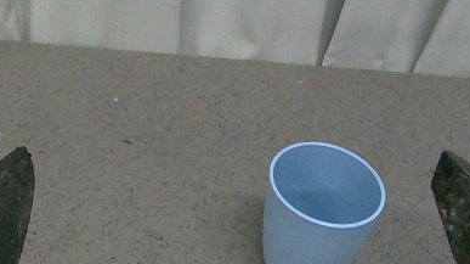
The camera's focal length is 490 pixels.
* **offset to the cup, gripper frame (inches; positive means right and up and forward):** (+4, -8, +8)
